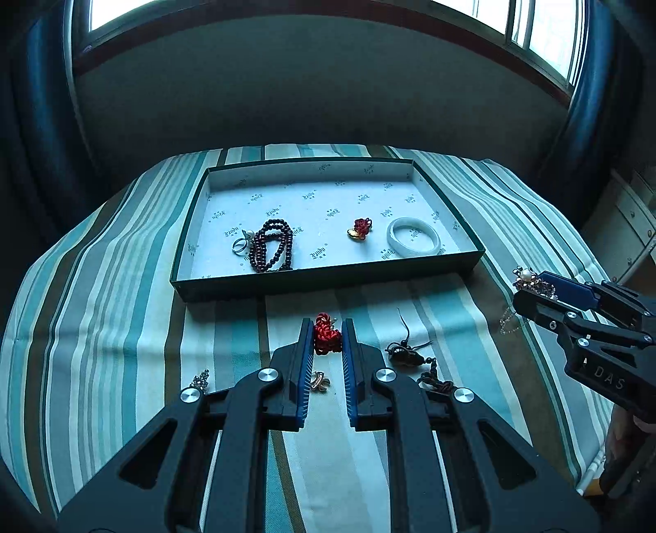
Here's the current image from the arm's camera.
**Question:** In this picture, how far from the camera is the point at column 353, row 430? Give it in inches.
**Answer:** 6.4 inches

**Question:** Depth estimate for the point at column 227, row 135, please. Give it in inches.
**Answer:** 25.0 inches

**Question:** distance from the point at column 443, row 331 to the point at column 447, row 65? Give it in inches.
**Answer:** 31.9 inches

